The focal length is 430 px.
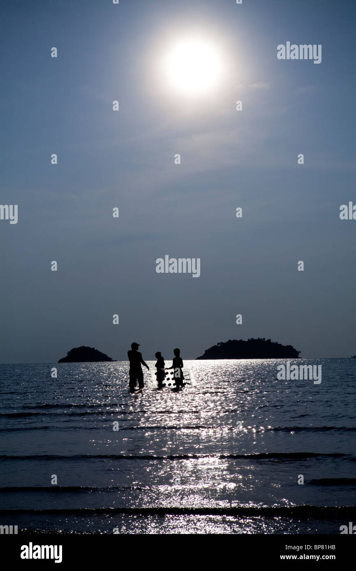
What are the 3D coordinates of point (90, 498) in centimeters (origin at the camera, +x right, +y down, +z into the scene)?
(-148, 360, 724)

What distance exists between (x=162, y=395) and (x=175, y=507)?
1956 cm

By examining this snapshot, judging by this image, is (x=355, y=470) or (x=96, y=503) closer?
(x=96, y=503)

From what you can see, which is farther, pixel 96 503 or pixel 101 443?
pixel 101 443

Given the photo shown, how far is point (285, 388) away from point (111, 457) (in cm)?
2630

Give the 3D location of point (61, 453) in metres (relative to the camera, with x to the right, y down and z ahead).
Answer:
(-2.93, 4.23, 10.77)

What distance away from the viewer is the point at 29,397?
28.3 metres

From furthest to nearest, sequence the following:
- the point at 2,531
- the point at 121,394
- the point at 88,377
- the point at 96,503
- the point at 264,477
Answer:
the point at 88,377 → the point at 121,394 → the point at 264,477 → the point at 96,503 → the point at 2,531

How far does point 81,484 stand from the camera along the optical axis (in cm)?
807

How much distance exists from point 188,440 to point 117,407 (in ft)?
32.3

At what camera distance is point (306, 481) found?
8039 millimetres

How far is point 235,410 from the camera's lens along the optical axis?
18969mm

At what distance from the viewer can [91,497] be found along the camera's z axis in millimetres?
7281

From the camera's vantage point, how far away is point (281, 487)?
25.0 ft

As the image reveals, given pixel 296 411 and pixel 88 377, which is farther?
pixel 88 377

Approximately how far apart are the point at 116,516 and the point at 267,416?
1166cm

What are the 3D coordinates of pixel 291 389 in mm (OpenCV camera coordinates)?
(8715, 8019, 32969)

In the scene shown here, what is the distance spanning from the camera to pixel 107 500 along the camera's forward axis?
709cm

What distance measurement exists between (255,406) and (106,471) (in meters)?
13.1

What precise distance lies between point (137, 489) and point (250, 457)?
3278 millimetres

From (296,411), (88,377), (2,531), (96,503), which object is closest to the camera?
(2,531)

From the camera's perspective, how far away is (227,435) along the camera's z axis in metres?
12.6

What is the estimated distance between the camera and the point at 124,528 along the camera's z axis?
588cm
